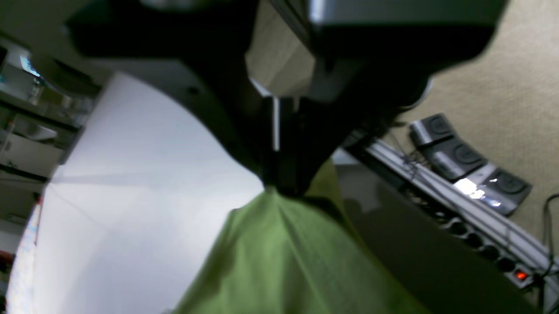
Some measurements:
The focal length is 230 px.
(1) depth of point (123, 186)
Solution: 41.7 cm
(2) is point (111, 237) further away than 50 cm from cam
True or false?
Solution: False
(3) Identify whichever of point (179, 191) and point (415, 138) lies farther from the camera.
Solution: Point (415, 138)
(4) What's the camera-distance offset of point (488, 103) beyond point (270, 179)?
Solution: 63.6 cm
